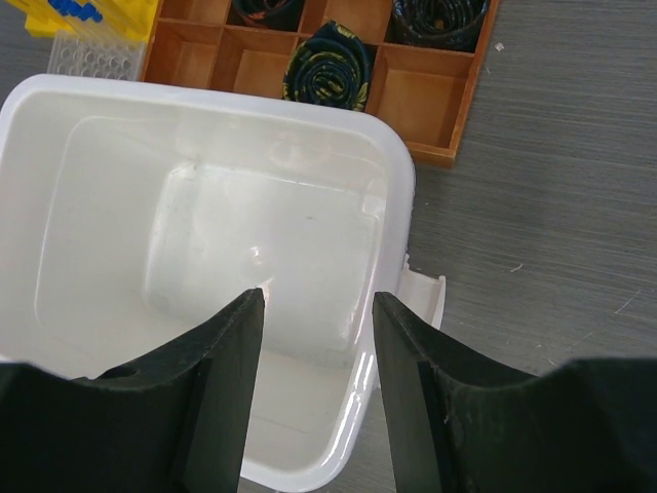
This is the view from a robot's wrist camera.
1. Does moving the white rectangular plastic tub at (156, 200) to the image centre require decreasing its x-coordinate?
no
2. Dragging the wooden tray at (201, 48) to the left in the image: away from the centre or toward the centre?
away from the centre
